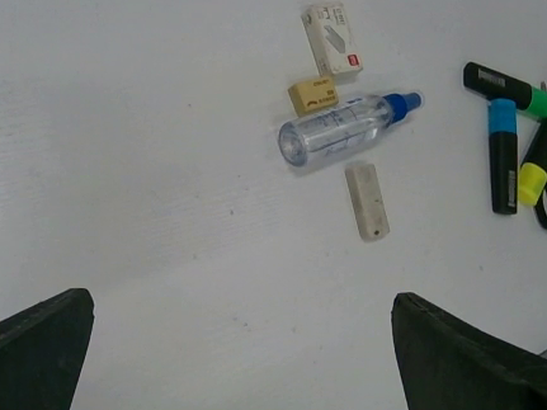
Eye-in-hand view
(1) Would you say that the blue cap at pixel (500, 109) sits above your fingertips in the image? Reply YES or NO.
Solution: YES
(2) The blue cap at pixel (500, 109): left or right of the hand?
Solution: right
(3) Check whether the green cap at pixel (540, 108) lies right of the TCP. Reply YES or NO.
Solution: YES
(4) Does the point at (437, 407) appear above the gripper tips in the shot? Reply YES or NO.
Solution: NO
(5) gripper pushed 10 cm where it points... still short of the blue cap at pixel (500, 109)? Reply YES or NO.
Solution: YES
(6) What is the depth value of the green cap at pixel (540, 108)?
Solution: roughly 47.2 cm
